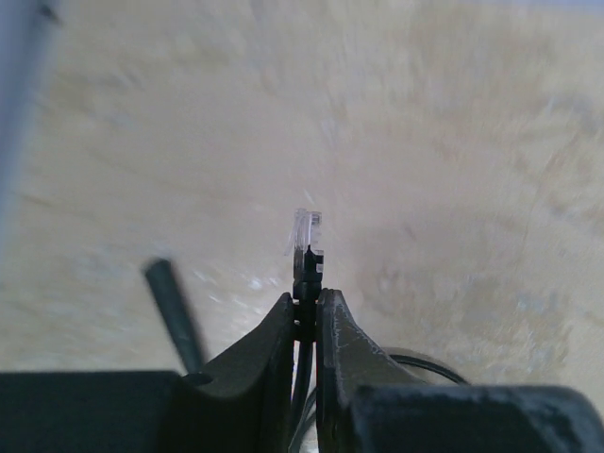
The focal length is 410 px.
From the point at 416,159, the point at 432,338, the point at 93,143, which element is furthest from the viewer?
the point at 93,143

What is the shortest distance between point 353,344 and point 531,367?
0.713 feet

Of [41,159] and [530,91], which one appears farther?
[41,159]

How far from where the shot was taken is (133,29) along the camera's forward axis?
32.1 centimetres

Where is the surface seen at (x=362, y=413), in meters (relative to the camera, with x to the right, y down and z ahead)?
(0.006, 0.019, 0.041)

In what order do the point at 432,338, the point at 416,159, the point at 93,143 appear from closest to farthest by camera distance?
the point at 432,338
the point at 416,159
the point at 93,143

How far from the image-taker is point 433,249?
0.888 ft

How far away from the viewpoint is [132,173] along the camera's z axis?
301 millimetres

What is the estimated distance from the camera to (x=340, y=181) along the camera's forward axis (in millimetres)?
285

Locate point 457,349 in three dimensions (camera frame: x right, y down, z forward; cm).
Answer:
(10.3, 8.1, 25.8)

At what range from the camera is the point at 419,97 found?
0.952 ft

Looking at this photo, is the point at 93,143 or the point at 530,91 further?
the point at 93,143

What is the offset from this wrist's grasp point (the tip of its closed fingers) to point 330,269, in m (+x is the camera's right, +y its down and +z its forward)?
(0.015, 0.004, 0.127)

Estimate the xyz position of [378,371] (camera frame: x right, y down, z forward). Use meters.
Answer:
(0.016, 0.029, 0.081)

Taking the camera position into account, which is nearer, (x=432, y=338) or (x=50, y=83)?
(x=432, y=338)

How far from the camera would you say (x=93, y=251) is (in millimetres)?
294

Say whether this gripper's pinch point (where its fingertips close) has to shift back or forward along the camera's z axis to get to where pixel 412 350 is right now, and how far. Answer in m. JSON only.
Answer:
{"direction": "forward", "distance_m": 0.113}

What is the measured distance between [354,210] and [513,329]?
0.133 metres

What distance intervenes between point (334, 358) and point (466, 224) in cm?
21.3

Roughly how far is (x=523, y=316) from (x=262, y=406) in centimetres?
24.4

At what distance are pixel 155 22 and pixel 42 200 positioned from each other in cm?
15.7

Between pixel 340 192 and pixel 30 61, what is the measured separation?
27.4 centimetres

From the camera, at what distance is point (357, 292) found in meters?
0.271

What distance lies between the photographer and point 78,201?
0.988 ft

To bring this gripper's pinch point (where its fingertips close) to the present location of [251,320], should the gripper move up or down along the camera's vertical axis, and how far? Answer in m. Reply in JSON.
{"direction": "down", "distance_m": 0.037}

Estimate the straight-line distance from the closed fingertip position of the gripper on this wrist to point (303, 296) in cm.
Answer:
1.2

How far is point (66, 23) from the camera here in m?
0.328
